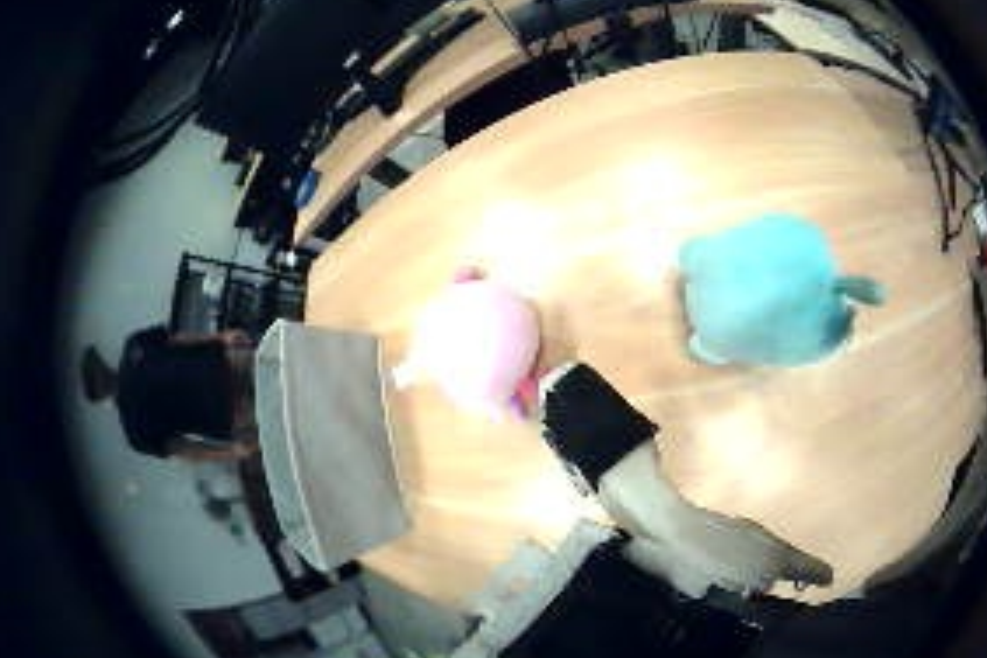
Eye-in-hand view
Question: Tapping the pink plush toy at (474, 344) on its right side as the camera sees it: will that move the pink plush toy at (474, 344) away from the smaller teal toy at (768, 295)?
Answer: Yes

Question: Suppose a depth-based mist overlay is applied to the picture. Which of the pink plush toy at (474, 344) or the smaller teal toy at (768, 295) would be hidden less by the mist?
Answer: The smaller teal toy

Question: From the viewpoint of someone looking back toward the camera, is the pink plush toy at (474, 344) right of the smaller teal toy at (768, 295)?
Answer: Yes

